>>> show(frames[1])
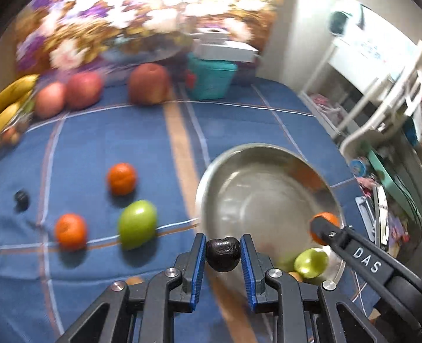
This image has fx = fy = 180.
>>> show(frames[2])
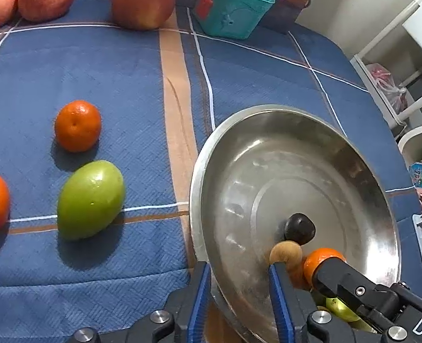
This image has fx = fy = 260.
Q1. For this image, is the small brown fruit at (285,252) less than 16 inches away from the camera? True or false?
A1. True

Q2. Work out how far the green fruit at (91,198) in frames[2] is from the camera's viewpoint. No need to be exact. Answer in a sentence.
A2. Its depth is about 5 inches.

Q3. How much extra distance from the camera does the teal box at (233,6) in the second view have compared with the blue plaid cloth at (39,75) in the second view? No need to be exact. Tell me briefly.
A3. by 3 inches

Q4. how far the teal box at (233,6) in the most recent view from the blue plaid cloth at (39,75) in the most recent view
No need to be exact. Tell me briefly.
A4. roughly 9 inches

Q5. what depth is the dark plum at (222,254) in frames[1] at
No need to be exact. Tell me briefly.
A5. Depth: 4 inches.

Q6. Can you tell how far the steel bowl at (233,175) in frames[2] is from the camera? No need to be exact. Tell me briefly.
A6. Approximately 8 inches.

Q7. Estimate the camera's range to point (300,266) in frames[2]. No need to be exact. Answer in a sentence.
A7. It's about 7 inches away.

